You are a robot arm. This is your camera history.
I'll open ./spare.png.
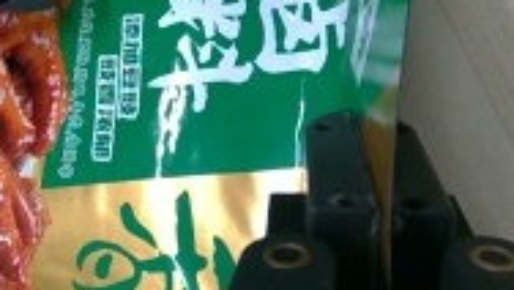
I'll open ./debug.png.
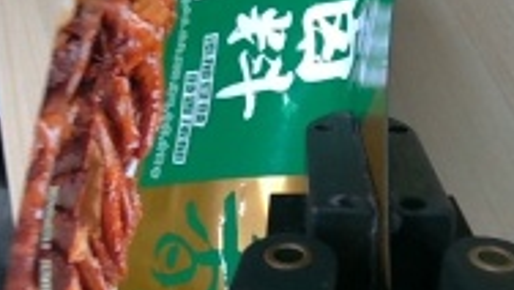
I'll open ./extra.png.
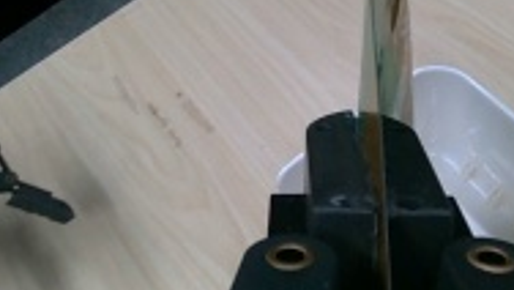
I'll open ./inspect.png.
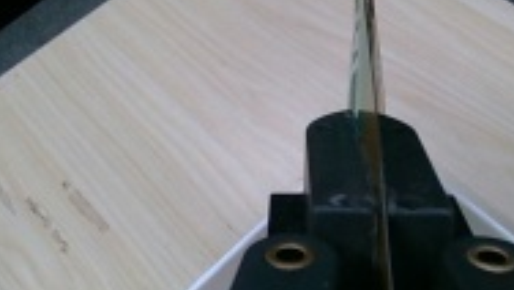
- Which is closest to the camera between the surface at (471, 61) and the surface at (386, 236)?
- The surface at (386, 236).
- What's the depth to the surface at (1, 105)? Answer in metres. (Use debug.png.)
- Approximately 0.271 meters.
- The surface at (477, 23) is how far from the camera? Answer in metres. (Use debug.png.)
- Approximately 0.173 meters.
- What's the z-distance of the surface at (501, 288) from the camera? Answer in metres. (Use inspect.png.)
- Approximately 0.063 meters.
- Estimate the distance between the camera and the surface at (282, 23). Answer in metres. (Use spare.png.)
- Approximately 0.132 meters.
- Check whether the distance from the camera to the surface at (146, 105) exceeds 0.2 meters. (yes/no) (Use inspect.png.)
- Yes.
